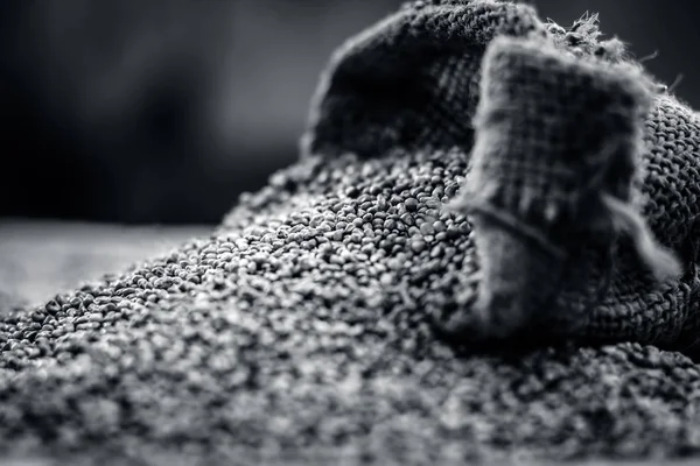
Tell me the distance from the camera to the loose thread @ (643, 239). (Unit: m)
Answer: It's about 0.205 metres away.
Determine the physical width of the loose thread @ (643, 239). (Unit: m)
Answer: About 0.005 metres, judging by the image.
